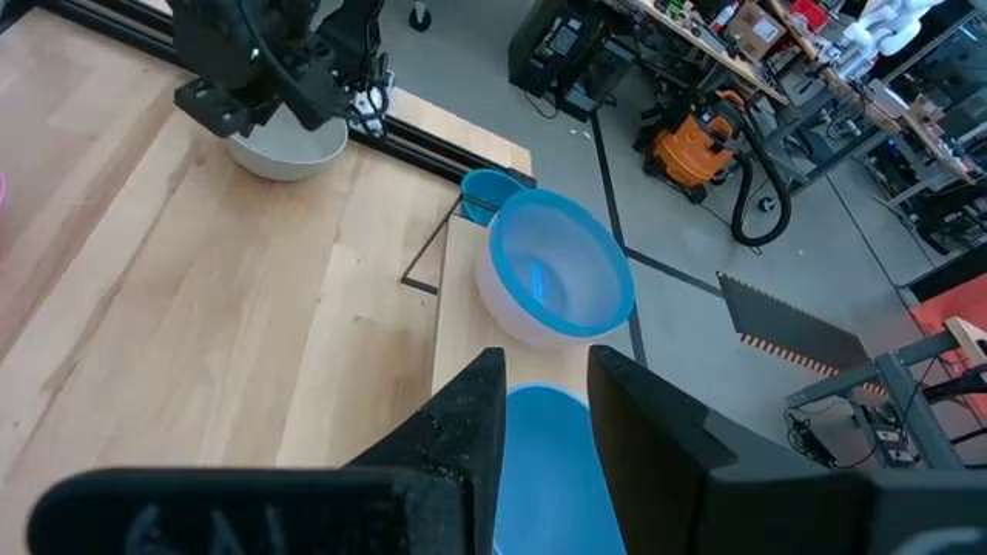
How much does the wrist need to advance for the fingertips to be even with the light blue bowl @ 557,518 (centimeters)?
Approx. 21.0cm.

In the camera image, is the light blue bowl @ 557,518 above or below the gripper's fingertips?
In the camera image, the light blue bowl @ 557,518 is below the gripper's fingertips.

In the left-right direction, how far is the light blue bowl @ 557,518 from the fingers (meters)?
0.039m to the right, roughly.

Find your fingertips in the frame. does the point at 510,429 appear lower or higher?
The point at 510,429 is lower in the frame.

